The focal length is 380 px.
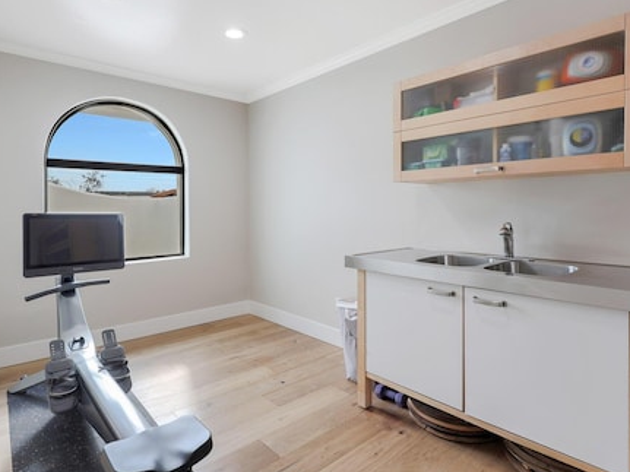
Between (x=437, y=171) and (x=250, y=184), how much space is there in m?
2.61

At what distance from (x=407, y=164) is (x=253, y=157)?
233 cm

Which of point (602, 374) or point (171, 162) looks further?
point (171, 162)

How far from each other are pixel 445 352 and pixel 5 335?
3.23 m

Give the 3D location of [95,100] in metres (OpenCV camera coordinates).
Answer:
(-1.92, -1.20, 3.31)

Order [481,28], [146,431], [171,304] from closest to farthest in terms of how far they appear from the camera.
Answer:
[146,431]
[481,28]
[171,304]

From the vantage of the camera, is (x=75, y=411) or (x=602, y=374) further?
(x=75, y=411)

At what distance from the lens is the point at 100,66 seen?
3.28 meters

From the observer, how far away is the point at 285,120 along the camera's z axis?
377cm

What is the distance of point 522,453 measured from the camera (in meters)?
1.78

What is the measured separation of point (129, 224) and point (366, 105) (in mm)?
2499

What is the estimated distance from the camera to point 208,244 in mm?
4086

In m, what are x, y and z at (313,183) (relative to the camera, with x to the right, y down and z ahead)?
(-0.01, -0.50, 3.49)

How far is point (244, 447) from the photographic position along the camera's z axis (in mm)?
1998

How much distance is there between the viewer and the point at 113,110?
3532mm

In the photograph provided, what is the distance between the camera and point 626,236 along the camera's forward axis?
71.4 inches

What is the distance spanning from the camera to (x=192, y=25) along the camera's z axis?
102 inches

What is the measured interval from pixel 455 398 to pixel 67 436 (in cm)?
203

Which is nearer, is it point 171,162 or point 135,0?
point 135,0

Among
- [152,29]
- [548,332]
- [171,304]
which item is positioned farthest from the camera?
[171,304]

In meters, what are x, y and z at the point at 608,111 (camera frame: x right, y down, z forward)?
(1.26, -0.54, 1.59)

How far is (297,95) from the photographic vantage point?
360 cm

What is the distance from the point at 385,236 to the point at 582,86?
1573 millimetres
